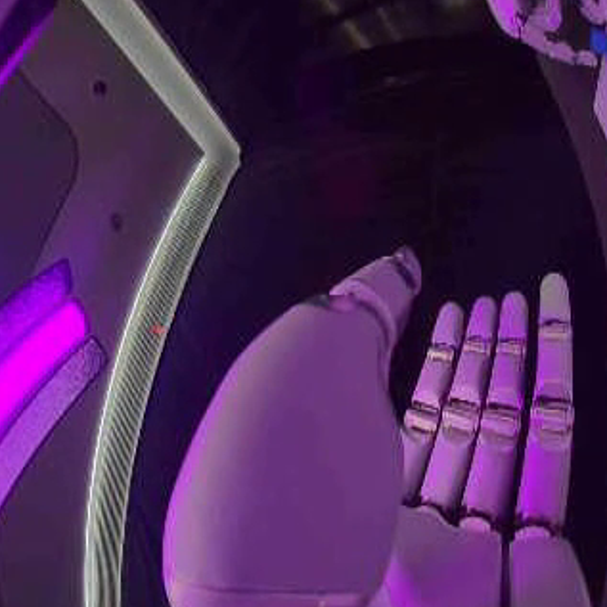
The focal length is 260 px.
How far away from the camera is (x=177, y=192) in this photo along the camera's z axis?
159.5 cm

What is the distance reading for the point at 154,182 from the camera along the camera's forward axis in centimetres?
148.5

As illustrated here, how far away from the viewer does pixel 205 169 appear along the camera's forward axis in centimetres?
170.4

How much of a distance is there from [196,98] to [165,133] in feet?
1.08

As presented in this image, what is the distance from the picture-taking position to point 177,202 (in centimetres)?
159.4

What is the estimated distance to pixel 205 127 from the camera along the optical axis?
5.678 ft

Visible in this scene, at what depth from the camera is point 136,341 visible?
1.28 m

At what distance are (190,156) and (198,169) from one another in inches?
4.15

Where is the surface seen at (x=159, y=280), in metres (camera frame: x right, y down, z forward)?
(-0.826, -0.125, 1.410)

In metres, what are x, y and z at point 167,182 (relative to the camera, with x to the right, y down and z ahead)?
(-0.888, -0.630, 1.551)

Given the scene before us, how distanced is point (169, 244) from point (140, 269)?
0.664ft

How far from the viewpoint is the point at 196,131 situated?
1.68 m

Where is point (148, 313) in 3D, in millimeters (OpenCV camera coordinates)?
(-864, 16, 1342)

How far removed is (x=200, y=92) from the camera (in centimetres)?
166.9

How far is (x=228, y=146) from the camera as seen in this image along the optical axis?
183.9 cm
